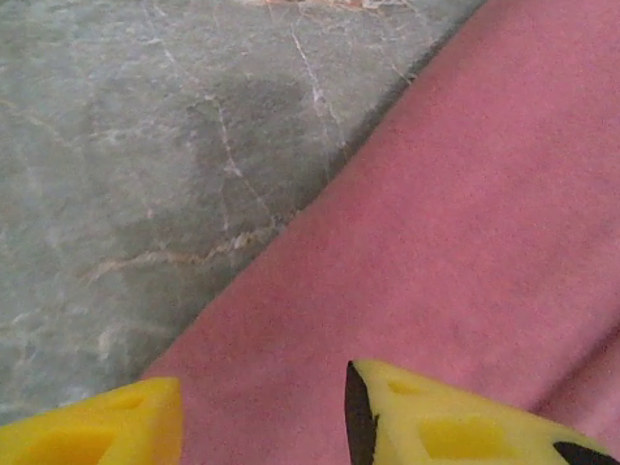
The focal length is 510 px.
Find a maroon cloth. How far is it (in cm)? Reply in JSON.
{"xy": [499, 228], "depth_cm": 11.9}
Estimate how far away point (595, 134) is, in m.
0.117
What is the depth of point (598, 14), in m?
0.113
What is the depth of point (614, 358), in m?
0.123
